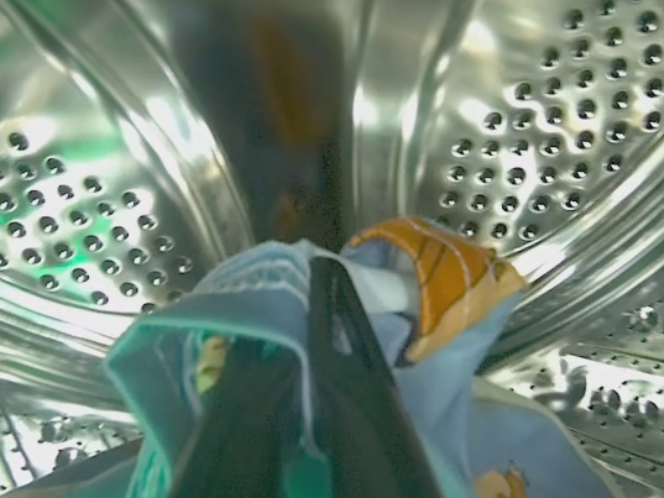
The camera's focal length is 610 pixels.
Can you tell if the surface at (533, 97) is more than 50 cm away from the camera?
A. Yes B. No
B

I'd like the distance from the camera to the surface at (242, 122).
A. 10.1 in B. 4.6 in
A

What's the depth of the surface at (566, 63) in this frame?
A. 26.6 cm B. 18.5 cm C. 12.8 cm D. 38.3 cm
A

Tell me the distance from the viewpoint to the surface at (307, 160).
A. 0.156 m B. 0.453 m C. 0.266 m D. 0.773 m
C

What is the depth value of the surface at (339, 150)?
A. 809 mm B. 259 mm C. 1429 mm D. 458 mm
B

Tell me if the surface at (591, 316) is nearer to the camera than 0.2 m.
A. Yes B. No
B

